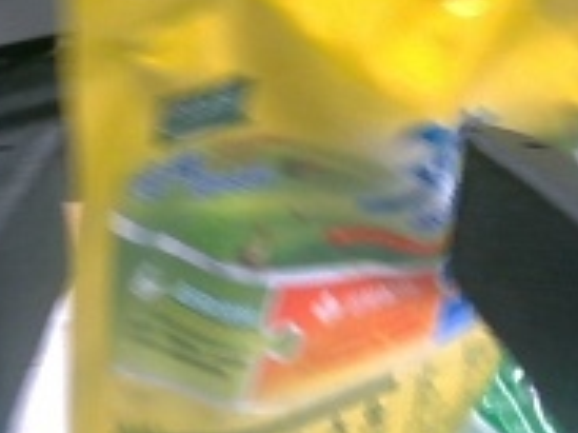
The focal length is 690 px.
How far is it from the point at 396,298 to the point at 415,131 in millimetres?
50

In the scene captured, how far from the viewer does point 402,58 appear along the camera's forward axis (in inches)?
4.63

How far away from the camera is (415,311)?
0.17m

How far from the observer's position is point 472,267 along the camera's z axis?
10.2 centimetres

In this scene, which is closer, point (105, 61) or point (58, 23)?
point (105, 61)

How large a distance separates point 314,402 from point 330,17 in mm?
93

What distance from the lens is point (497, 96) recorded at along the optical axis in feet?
0.44

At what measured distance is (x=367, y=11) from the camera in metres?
0.11

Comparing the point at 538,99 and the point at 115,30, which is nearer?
the point at 115,30

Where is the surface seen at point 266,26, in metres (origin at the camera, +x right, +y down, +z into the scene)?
(-0.004, -0.030, 0.107)

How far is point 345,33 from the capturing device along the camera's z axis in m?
0.11

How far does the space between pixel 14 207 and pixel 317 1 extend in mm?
57

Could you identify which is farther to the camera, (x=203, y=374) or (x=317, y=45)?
(x=203, y=374)

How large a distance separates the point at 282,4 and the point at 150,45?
0.92 inches

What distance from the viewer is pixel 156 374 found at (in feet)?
0.46

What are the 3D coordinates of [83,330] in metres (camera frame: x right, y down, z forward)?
(-0.035, 0.019, 0.113)

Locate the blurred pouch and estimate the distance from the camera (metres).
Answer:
[292, 244], 0.136 metres

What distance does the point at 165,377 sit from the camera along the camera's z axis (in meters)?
0.14
